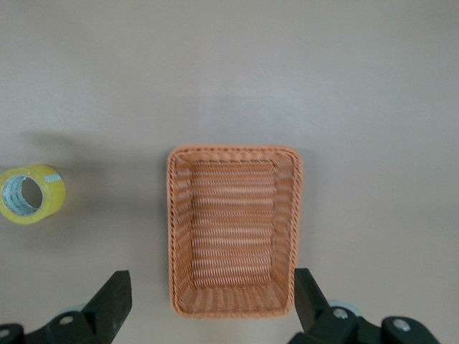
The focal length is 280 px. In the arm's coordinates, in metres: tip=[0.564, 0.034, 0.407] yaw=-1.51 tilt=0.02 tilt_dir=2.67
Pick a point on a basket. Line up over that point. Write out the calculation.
Basket: pixel (177, 228)
Where the gripper would land: (225, 176)
Error right in the picture: about -0.093 m
Error up in the picture: about -0.093 m
Picture right, in the arm's axes = (cos(yaw), sin(yaw)) = (cos(-1.51), sin(-1.51)) = (0.061, -0.998)
Picture up, in the arm's axes = (-sin(yaw), cos(yaw)) = (0.998, 0.061)
Move = error right * picture right + error up * picture up = -0.093 * (0.061, -0.998) + (-0.093) * (0.998, 0.061) = (-0.098, 0.087) m
Goal = tip + move = (0.564, 0.034) + (-0.098, 0.087) = (0.466, 0.121) m
Length of the move = sqrt((-0.098)^2 + 0.087^2) = 0.131 m
Lined up before the move (within 0.02 m)? 0.131 >= 0.02, so no
